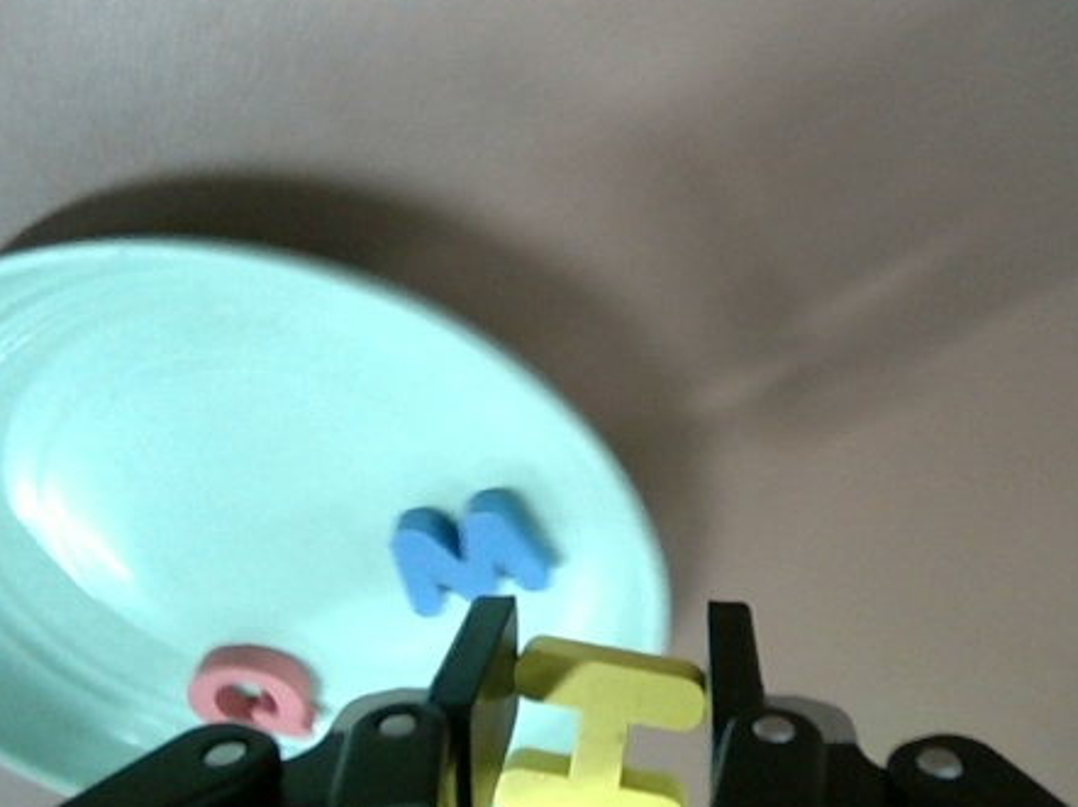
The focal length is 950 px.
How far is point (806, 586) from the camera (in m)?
0.263
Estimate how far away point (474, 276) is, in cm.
20.9
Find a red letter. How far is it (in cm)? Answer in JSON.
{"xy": [252, 686], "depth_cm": 27.2}
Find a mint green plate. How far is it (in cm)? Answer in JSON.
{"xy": [149, 437], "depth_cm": 22.6}
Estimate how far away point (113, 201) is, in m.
0.198
